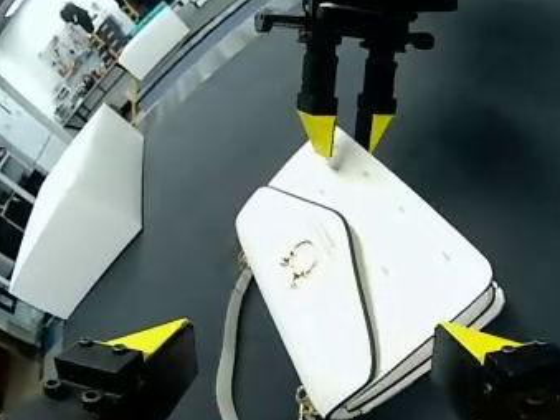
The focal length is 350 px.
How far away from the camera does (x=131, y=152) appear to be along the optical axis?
746 mm

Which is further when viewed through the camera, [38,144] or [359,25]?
[38,144]

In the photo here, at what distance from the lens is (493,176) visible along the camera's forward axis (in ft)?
0.803

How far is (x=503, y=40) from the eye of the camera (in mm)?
305

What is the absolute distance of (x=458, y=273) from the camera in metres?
0.172

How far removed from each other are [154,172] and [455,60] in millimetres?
573

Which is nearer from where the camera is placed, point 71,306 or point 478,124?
point 478,124

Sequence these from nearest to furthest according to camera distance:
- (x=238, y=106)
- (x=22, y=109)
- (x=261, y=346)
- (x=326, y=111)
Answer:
(x=326, y=111) < (x=261, y=346) < (x=238, y=106) < (x=22, y=109)

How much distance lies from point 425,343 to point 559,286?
0.107m

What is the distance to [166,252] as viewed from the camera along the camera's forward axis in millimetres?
486

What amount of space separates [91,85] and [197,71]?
5.206m

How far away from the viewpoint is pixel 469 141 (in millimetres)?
274

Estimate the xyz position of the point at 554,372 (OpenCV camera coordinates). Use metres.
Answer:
(0.063, 0.039, 0.057)

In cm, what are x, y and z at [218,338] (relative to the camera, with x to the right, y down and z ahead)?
(-6.4, 12.9, 33.6)

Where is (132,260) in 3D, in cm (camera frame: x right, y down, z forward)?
(-24.3, 8.2, 53.8)

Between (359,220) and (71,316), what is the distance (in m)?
0.644

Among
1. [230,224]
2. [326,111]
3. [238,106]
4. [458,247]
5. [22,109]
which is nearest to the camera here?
[458,247]

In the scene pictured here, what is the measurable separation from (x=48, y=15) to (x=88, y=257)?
19.087 ft

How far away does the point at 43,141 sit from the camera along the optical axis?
444.2 centimetres

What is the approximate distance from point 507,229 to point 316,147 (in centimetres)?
16.1

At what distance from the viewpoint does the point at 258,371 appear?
0.941 feet

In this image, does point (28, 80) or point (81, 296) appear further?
point (28, 80)

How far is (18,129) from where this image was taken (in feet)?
13.361
